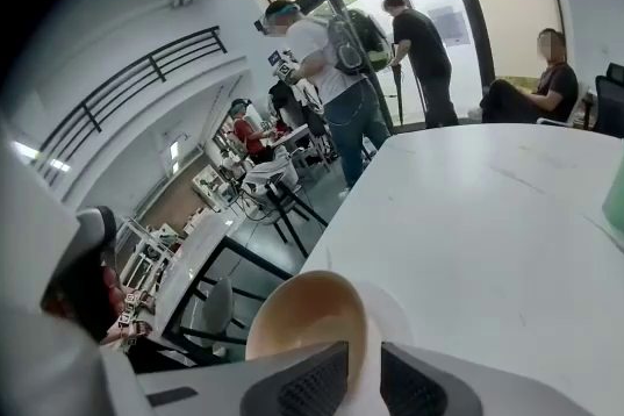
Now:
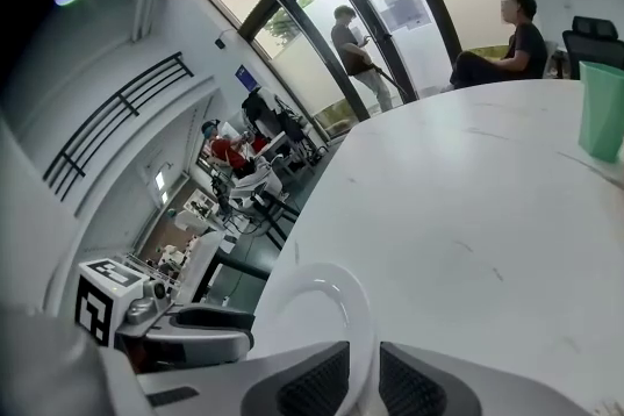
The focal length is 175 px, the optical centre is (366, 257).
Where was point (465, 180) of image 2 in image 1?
[496, 223]
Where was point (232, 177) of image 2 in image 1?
[247, 159]
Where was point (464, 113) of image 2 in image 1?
[498, 151]
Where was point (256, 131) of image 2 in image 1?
[278, 119]
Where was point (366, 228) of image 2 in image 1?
[402, 250]
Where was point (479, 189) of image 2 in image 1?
[508, 235]
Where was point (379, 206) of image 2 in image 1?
[415, 231]
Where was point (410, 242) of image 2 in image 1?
[444, 273]
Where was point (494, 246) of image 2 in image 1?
[515, 290]
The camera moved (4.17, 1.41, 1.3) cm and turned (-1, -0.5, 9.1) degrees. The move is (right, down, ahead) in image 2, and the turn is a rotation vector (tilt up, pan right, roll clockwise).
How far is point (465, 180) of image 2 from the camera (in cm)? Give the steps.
Match in image 1: (496, 223)
Lens distortion: too large to triangulate
Depth by eye ≈ 16.0 cm
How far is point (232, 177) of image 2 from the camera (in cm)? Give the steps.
Match in image 1: (247, 159)
Lens distortion: too large to triangulate
Depth by eye ≈ 204.9 cm
